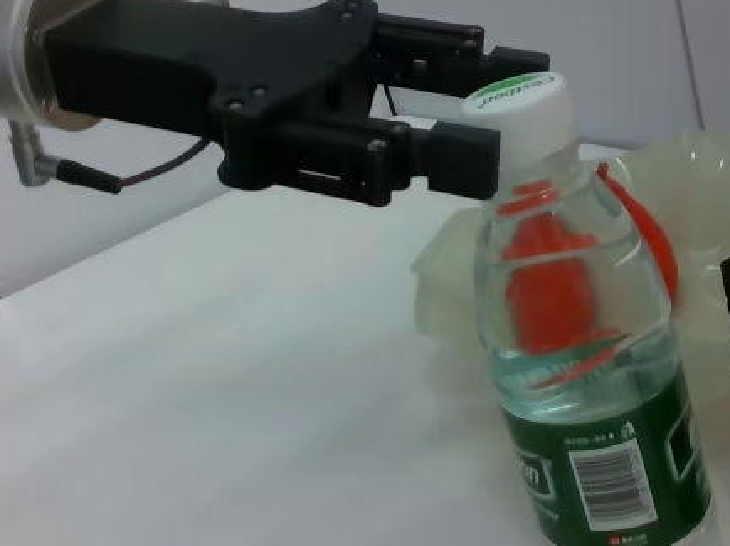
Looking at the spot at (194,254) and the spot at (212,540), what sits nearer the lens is the spot at (212,540).
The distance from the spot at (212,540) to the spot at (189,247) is 0.410 meters.
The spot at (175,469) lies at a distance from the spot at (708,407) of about 0.264 meters.
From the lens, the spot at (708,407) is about 0.428 meters away.
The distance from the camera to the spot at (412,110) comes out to 0.979 meters.
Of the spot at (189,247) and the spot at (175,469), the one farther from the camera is the spot at (189,247).
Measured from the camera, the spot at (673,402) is 0.305 meters away.
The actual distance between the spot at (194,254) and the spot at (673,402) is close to 0.565 meters.
